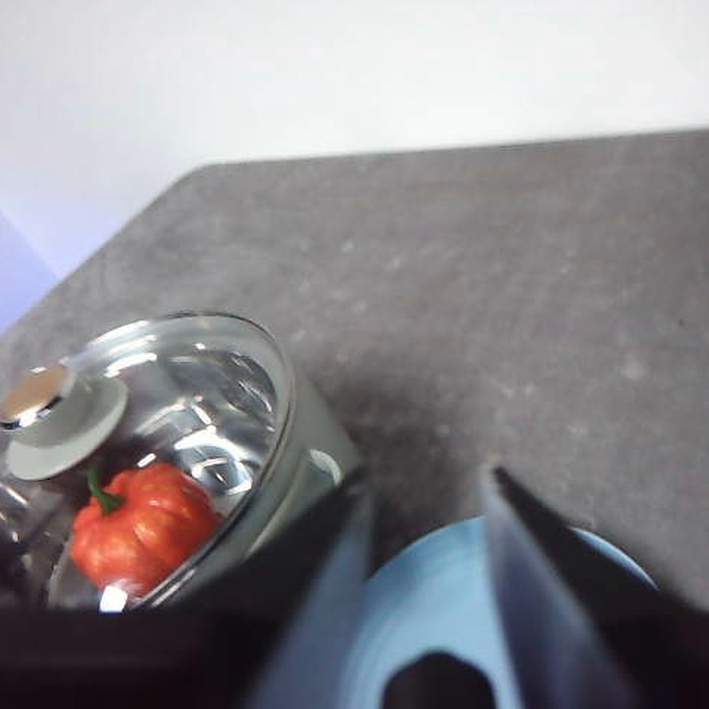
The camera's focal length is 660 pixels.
tool tip to the pumpkin along axis: 8.0 inches.
the pumpkin sideways distance from gripper: Left: 6.3 inches.
the plate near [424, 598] in-plane gripper correction: Left: 0.1 inches, down: 8.3 inches.
Image up/down needed from the gripper axis for the pumpkin: Down.
